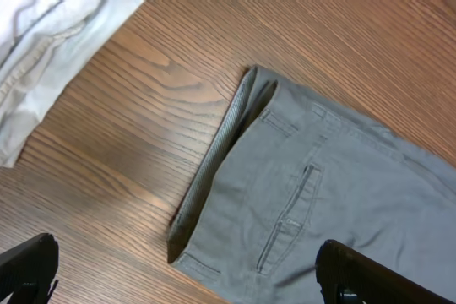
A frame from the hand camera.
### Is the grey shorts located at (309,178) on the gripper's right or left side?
right

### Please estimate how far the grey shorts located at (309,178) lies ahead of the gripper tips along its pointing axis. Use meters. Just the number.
0.20

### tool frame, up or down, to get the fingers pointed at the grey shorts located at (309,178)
down

